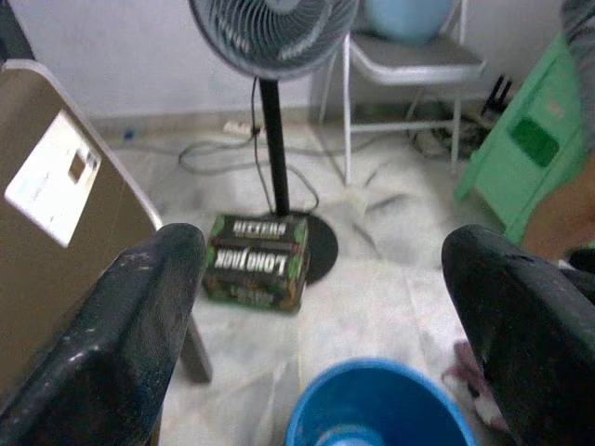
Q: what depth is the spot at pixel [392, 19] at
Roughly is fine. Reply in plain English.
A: Somewhere near 111 cm.
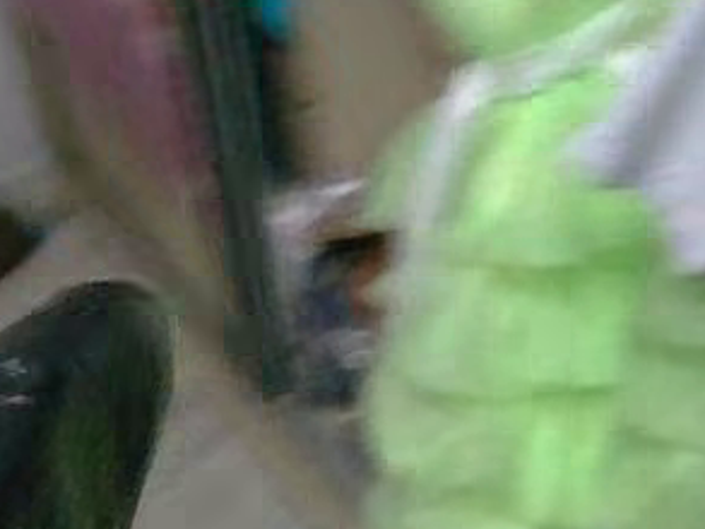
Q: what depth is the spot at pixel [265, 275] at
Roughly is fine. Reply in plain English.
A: Somewhere near 110 cm.
